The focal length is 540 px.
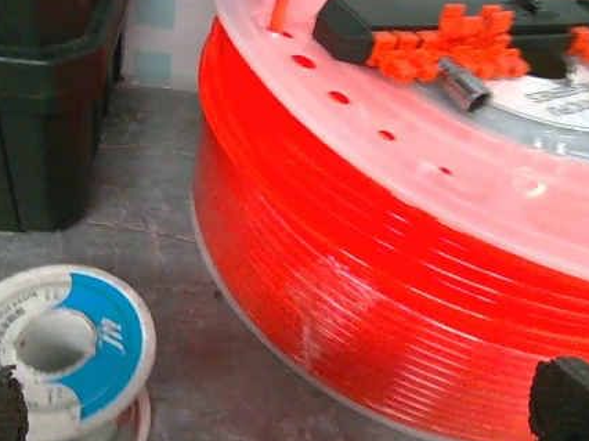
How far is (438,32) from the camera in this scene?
234 millimetres

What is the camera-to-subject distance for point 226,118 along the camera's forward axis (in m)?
0.232

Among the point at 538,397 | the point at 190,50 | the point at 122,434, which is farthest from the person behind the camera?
the point at 190,50

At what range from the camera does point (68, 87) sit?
8.09 inches

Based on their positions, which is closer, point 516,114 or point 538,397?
point 538,397

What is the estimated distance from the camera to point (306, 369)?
0.826 feet

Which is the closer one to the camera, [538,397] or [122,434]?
[538,397]

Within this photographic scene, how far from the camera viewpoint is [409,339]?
212mm

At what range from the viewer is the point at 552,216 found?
18.4 cm

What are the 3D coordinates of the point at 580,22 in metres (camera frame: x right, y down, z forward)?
(0.143, -0.099, 0.281)

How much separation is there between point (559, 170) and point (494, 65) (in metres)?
0.060

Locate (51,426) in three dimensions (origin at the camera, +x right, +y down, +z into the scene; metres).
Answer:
(-0.072, 0.061, 0.156)

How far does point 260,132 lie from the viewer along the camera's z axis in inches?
8.42

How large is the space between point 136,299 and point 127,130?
0.632ft

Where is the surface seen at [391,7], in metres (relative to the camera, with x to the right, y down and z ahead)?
(0.041, -0.092, 0.237)

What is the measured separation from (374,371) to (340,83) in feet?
0.388

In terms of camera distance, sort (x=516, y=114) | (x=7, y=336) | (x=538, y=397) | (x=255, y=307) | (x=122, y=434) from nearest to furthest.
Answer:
1. (x=538, y=397)
2. (x=7, y=336)
3. (x=122, y=434)
4. (x=516, y=114)
5. (x=255, y=307)

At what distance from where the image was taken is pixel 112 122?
0.357 m

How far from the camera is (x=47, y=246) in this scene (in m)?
0.275

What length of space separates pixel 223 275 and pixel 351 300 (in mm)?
87

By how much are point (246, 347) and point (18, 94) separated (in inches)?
5.92

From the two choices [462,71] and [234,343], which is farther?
[234,343]

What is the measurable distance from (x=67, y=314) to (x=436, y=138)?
0.144 metres
